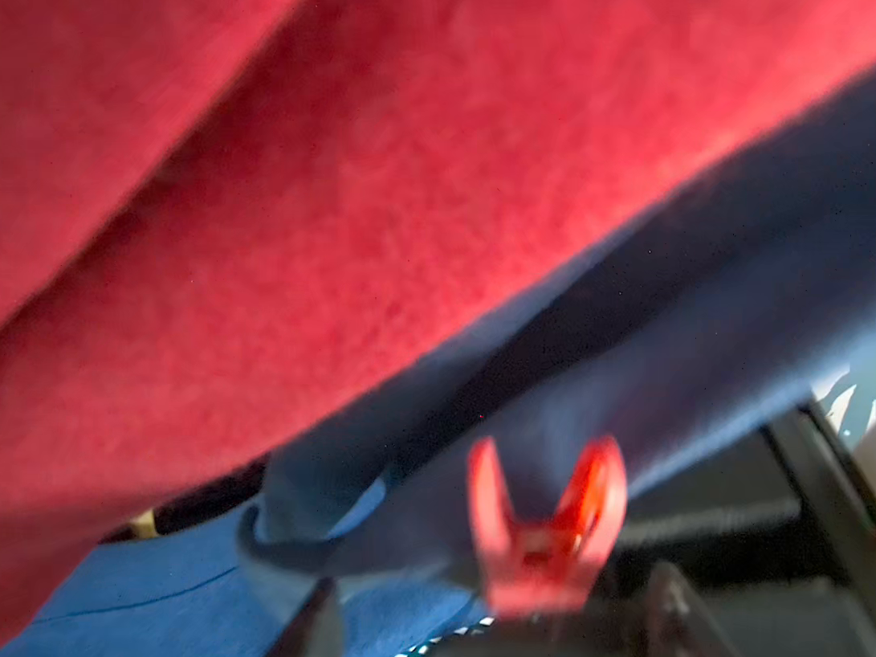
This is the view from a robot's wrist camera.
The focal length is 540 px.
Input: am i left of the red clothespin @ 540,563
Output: yes
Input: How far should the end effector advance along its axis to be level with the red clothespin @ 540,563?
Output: 0.6 cm
